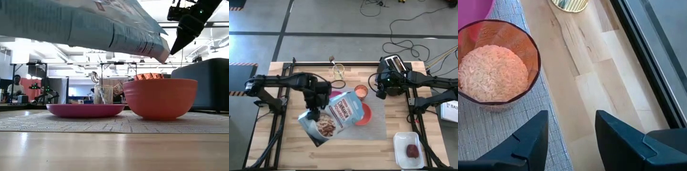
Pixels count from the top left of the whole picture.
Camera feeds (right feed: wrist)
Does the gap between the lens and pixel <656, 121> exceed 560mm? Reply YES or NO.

NO

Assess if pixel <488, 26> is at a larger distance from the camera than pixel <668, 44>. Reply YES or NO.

NO

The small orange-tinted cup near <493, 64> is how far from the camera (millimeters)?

213

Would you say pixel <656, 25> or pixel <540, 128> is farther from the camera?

pixel <656, 25>

